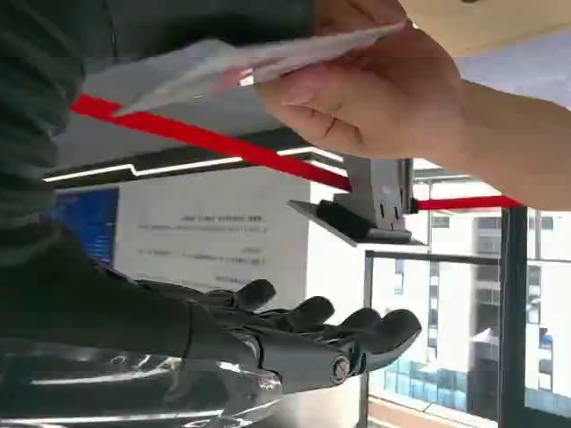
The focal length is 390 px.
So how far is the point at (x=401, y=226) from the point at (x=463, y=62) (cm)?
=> Around 130.8 centimetres, point to point.
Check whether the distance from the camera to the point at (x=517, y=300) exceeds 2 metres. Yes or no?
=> yes
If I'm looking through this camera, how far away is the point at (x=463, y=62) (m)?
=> I'd say 2.056 metres.
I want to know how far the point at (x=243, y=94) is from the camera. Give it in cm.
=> 277.4 centimetres.
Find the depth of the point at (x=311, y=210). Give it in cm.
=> 123.7 centimetres.
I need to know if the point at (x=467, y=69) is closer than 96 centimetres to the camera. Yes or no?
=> no
